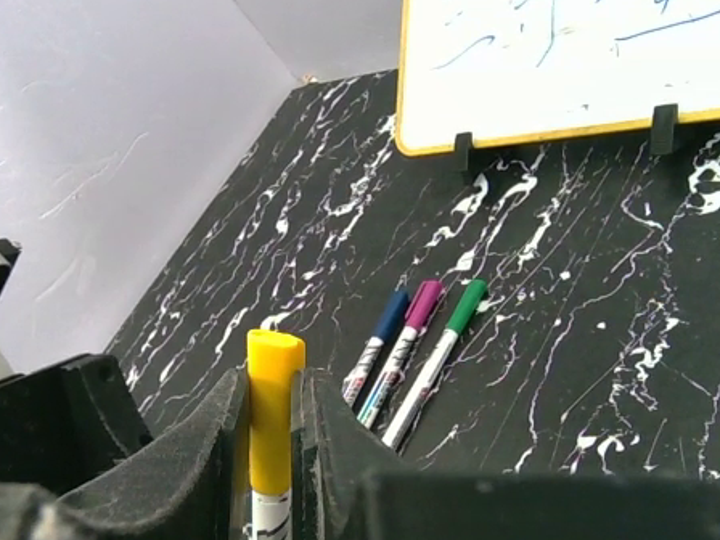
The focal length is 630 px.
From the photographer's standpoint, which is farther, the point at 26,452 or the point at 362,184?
the point at 362,184

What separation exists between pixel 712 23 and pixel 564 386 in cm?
23.7

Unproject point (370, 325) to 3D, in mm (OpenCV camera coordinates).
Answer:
(7, 43, 487)

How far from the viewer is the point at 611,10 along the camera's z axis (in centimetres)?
44.7

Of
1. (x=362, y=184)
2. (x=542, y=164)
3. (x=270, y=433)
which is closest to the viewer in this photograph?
(x=270, y=433)

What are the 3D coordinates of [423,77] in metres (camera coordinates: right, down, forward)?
(0.052, -0.161, 0.549)

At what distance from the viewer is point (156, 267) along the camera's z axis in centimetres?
77.4

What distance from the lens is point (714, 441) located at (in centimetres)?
30.5

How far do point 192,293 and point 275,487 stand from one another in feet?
1.818

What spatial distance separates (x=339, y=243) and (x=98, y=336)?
35.4 cm

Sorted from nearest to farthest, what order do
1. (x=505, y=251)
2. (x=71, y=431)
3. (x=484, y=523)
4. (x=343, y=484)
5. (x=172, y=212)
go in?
(x=484, y=523) → (x=343, y=484) → (x=71, y=431) → (x=505, y=251) → (x=172, y=212)

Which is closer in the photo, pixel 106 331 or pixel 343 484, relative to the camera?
pixel 343 484

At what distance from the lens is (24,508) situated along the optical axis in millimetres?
31

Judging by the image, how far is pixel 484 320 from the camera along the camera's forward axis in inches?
16.90

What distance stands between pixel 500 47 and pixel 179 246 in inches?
17.74

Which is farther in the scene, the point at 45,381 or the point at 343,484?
the point at 45,381

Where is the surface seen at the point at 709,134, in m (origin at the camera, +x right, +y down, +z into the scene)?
(0.222, -0.086, 0.426)

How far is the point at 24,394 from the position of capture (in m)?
0.222

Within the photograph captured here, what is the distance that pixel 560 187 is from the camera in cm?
47.1

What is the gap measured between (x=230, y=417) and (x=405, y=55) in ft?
1.675

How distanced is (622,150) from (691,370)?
0.185 metres

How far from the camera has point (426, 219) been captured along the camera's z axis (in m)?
0.531

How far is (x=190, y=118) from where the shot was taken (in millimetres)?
795
